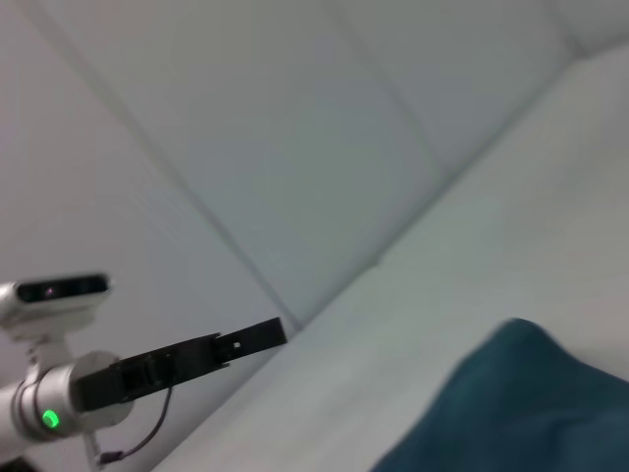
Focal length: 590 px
Compute the norm of the vector from the spot at pixel [261, 24] to the spot at pixel [111, 53]. Answer in millimeters. Roughly 231 millimetres in a straight line.
Checking: how far is the spot at pixel [506, 95] from my camera right now? Answer in millimeters. I'd estimate 1121 millimetres.
Estimate the distance that separates the spot at pixel [479, 202] and the spot at pixel [485, 172]. Answer in millimeters. 118 millimetres or so.
For this image, is the camera closer to the spot at pixel [485, 172] or not, when compared with the spot at pixel [127, 54]? Return a boolean. False
I want to know how far the spot at pixel [127, 54] is from the spot at pixel [68, 244]. Answer in millimeters. I'd say 285 millimetres.
How far away from the viewer does the spot at pixel [261, 24] sit? Answer in millimeters. Maybe 935 millimetres.
From this vantage point, how far off is the spot at pixel [111, 53]? Answer in millimeters. 860 millimetres from the camera.
Does the gap between the lens and the spot at pixel [479, 202] exceed 400 millimetres? Return a boolean. True
